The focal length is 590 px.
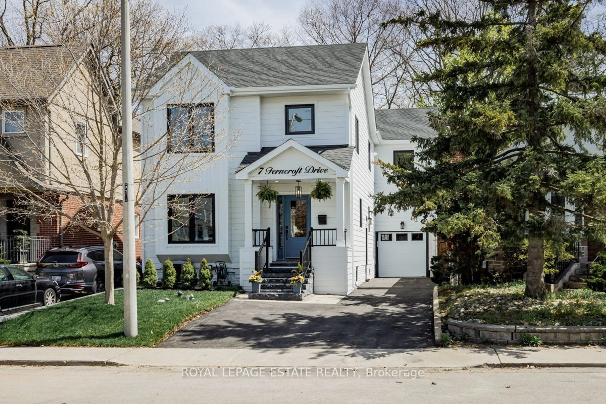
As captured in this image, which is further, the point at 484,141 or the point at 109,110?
the point at 109,110

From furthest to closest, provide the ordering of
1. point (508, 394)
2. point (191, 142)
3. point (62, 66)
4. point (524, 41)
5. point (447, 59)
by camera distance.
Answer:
point (447, 59) > point (191, 142) > point (62, 66) > point (524, 41) > point (508, 394)

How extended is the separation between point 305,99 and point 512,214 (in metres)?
9.65

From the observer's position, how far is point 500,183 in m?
10.6

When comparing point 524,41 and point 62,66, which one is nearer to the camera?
point 524,41

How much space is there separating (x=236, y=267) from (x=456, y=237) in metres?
7.13

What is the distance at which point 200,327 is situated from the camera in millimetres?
13023

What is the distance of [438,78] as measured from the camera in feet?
41.4

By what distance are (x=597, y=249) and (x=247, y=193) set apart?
11024 mm

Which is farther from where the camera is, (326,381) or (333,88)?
(333,88)

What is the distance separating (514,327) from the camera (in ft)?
34.8

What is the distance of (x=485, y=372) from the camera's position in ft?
29.3

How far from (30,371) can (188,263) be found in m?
8.58

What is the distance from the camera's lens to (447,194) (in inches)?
482

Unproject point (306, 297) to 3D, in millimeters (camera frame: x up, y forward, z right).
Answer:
(-2719, 16953, 111)

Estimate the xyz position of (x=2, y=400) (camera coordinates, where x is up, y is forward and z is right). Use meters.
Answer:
(-2.60, 7.73, -3.92)

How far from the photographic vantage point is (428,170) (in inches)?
486

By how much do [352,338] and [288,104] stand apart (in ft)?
32.6

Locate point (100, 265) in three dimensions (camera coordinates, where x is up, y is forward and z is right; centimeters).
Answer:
(-204, 1891, -646)

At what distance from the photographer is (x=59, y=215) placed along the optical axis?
14016 mm

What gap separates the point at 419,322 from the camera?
1294 cm

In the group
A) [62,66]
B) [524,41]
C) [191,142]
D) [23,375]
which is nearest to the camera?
[23,375]

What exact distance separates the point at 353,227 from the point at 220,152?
540 centimetres
